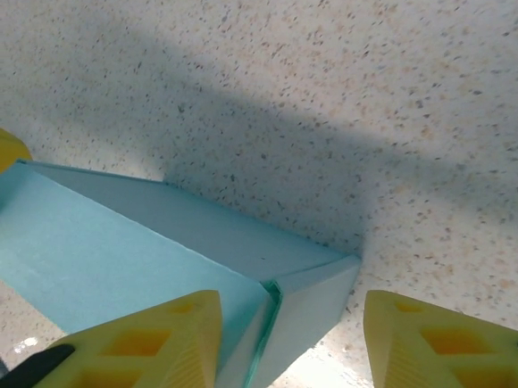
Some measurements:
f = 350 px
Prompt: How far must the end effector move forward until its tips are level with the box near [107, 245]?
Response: 0.033 meters

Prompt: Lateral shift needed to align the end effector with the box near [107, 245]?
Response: 0.066 meters left

